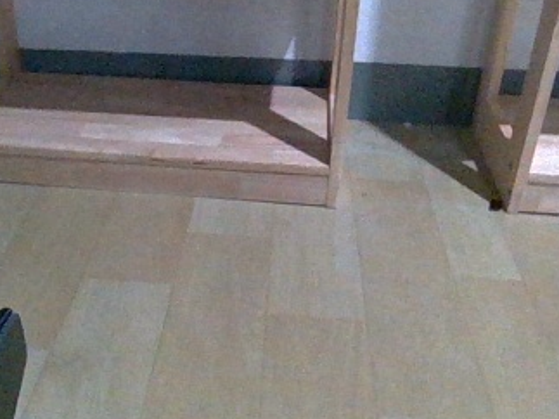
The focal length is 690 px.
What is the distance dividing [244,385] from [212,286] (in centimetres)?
17.4

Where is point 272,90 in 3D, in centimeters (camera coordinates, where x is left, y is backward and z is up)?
(1.4, -127.7, 21.9)

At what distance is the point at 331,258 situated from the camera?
969mm

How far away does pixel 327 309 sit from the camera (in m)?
0.881

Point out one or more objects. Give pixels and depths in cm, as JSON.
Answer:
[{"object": "pale plank floor", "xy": [253, 360], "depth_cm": 79.9}]

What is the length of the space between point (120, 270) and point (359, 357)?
0.334 m

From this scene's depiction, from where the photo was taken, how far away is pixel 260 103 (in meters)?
1.228

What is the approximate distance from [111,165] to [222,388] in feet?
1.454

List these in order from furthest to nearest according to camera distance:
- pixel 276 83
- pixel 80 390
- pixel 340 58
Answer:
pixel 276 83 > pixel 340 58 > pixel 80 390

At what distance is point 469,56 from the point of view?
1.278 metres

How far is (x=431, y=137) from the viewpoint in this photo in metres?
1.304

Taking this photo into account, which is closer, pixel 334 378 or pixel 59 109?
pixel 334 378

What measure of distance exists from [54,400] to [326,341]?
31.7 centimetres

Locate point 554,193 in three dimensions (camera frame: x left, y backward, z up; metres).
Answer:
(-0.420, -1.085, 0.026)

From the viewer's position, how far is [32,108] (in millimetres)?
1159

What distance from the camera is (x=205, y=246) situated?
0.974 metres

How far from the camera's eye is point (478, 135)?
1268 mm

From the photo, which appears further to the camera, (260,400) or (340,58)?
(340,58)
